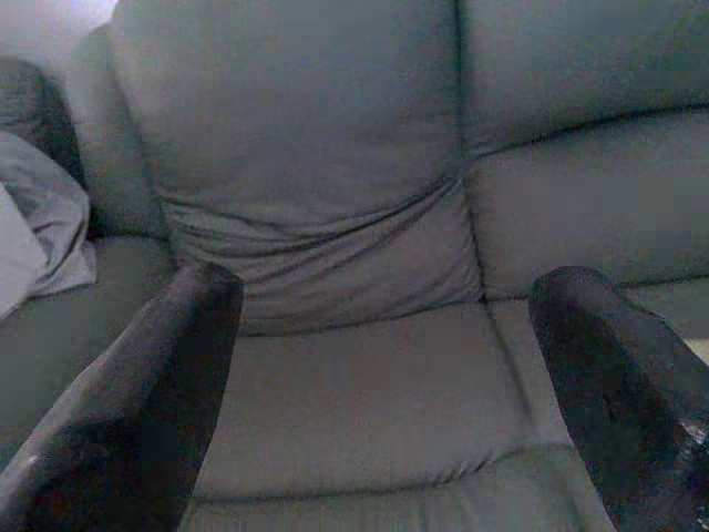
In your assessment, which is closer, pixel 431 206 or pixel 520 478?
pixel 520 478

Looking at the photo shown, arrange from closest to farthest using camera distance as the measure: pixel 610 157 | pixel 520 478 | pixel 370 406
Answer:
1. pixel 520 478
2. pixel 370 406
3. pixel 610 157

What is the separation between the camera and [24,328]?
0.614 meters

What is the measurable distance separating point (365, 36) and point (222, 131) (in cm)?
24.8

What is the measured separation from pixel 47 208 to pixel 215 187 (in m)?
0.288

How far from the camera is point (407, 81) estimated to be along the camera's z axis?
0.663 m

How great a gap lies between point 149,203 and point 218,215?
0.171 m

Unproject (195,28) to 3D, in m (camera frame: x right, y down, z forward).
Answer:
(-0.230, -0.338, 0.638)

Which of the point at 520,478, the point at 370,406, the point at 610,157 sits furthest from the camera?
the point at 610,157

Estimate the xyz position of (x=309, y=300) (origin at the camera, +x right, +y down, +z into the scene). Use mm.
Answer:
(-79, 57, 740)

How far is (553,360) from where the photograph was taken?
0.093 metres

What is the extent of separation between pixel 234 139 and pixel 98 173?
0.324 metres

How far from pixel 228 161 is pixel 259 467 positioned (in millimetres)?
433

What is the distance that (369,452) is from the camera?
53.1 cm

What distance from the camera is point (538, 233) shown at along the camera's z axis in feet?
2.371

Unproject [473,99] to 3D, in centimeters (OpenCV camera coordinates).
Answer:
(18.2, -26.2, 70.7)

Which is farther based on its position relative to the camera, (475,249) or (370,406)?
(475,249)

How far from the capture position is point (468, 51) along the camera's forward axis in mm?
679

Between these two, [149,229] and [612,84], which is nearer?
[612,84]

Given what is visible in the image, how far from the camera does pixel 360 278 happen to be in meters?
0.736

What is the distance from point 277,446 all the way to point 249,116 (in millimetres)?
455

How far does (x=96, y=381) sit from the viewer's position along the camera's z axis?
0.202ft

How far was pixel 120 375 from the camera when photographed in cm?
6.2
